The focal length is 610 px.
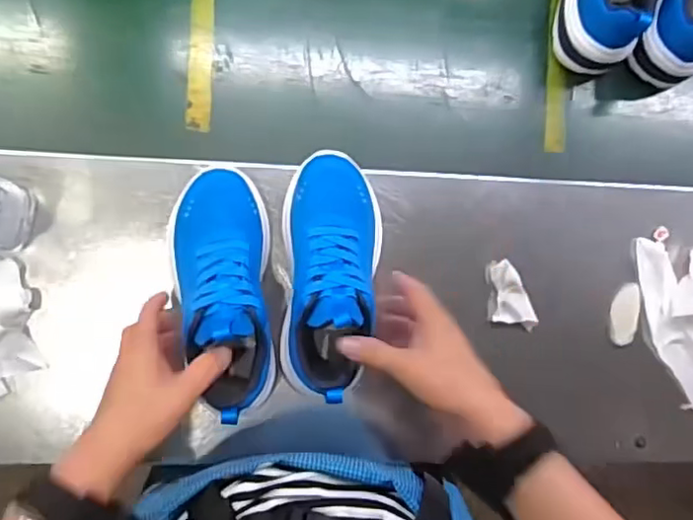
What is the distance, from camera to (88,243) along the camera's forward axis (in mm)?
535

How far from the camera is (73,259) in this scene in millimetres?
533

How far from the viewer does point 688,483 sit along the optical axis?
171.6cm

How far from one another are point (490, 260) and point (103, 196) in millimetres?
355

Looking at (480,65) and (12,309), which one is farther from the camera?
(480,65)

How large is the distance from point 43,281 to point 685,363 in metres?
0.600

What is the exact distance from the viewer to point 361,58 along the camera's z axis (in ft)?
1.944

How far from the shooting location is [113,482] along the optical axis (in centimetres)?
37.1

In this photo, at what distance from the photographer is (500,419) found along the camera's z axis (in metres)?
0.406

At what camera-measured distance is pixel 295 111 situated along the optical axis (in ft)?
1.904

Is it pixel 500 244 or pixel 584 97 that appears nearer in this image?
pixel 500 244

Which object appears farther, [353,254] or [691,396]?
[691,396]

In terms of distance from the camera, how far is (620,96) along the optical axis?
647 millimetres

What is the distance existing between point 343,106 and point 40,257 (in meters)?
0.302

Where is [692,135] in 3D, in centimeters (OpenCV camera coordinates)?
(36.0, -12.9, 65.3)

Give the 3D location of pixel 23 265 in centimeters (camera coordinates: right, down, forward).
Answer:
(-27.2, 0.6, 50.8)

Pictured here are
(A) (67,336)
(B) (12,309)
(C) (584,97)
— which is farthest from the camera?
(C) (584,97)

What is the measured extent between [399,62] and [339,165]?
0.484 ft

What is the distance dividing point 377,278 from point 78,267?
266mm

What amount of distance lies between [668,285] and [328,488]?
38.8 centimetres

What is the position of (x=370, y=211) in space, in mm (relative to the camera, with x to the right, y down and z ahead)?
(20, -40, 521)

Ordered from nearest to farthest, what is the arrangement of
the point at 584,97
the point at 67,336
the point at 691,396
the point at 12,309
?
the point at 12,309 → the point at 67,336 → the point at 691,396 → the point at 584,97

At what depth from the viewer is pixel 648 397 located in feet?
1.991
